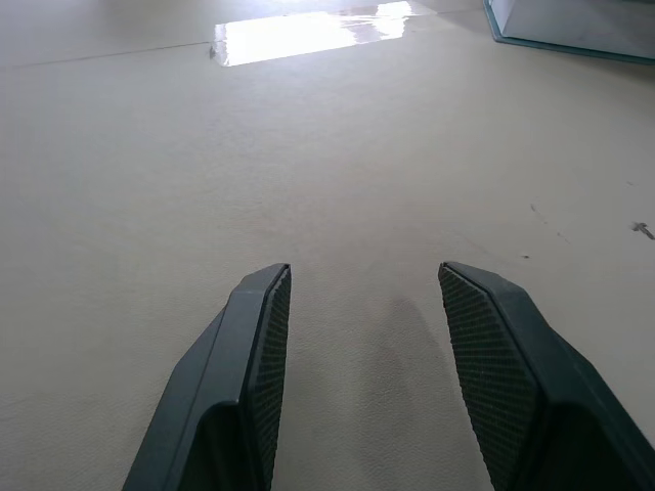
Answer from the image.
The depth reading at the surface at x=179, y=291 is five inches.
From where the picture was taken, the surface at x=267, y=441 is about three inches away.
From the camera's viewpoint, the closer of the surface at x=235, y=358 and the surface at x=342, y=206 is the surface at x=235, y=358.
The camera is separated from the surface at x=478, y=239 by five inches.
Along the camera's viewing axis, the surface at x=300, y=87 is eight inches out.
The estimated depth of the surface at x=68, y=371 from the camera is four inches.
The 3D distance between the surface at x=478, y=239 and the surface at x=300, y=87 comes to five inches.
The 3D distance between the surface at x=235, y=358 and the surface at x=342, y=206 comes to four inches.
